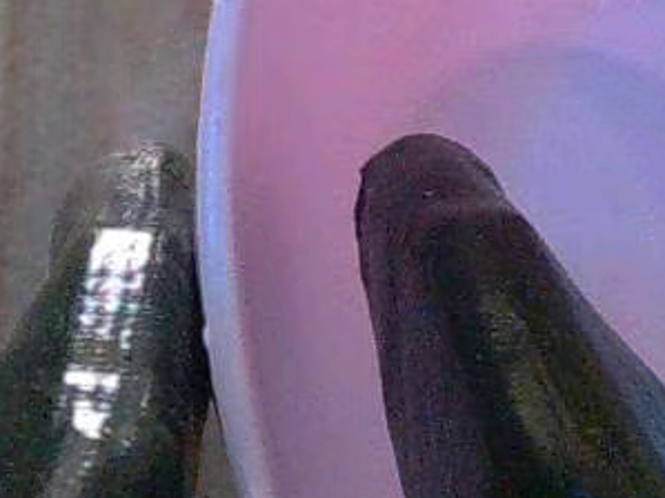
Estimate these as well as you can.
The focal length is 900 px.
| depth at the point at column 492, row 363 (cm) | 7 |
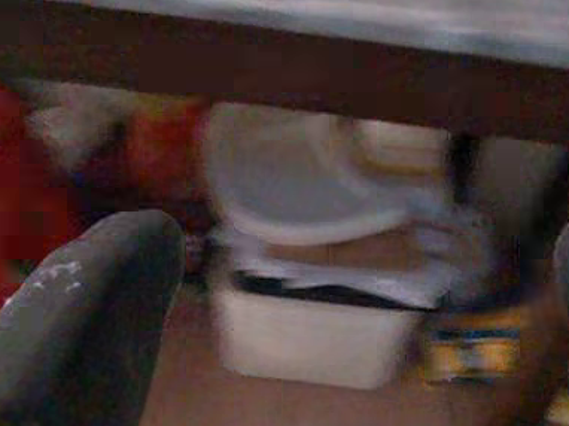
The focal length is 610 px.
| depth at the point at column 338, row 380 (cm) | 100 |
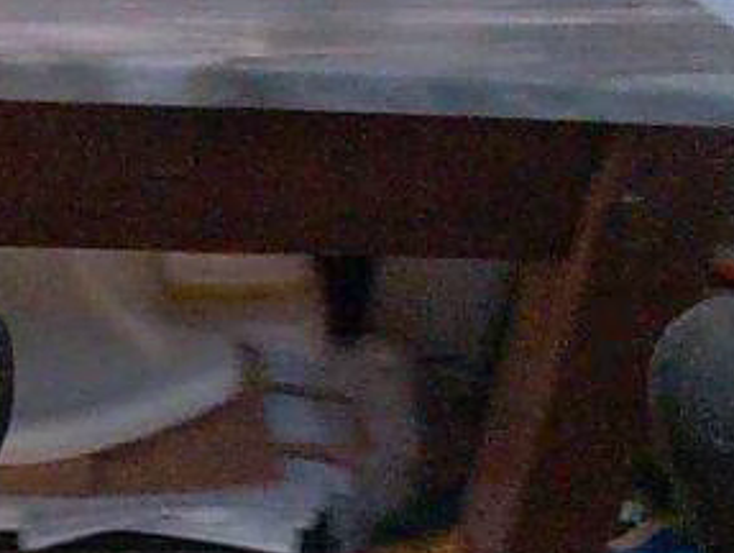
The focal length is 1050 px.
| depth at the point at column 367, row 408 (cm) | 90 |
